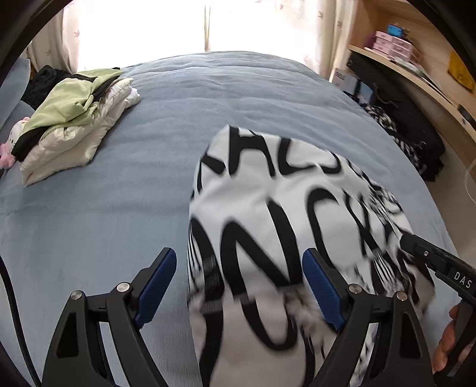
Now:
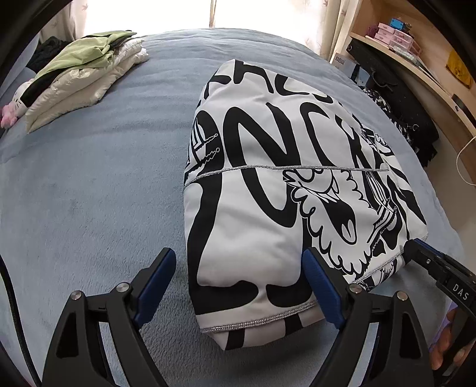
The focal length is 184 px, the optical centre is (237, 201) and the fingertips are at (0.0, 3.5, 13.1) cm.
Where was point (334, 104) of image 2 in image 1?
[343, 173]
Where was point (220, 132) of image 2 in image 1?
[217, 256]
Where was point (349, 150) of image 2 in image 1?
[358, 242]
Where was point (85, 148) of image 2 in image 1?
[81, 230]
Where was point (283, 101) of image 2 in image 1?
[286, 190]
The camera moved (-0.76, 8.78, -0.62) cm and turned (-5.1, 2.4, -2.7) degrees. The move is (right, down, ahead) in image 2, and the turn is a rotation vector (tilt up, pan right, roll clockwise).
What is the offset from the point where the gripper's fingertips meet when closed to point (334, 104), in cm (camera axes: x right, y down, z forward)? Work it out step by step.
Same point in image 1: (343, 173)
Lens distortion: too large to triangulate
Depth ≈ 19.7 cm
Right of the camera ≈ 13.1 cm
Down from the camera ≈ -13.1 cm
Offset = (right, down, depth) − fingertips = (13.1, -13.1, 19.7) − (0.0, 3.5, 13.1) = (13.1, -16.6, 6.6) cm
Between the fingers? no
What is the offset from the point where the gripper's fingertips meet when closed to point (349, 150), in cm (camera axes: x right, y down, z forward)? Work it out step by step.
Same point in image 1: (358, 242)
Lens distortion: too large to triangulate
Depth ≈ 16.5 cm
Right of the camera ≈ 12.1 cm
Down from the camera ≈ -5.5 cm
Offset = (right, down, depth) − fingertips = (12.1, -5.5, 16.5) − (0.0, 3.5, 13.1) = (12.1, -9.0, 3.4) cm
Between the fingers? no
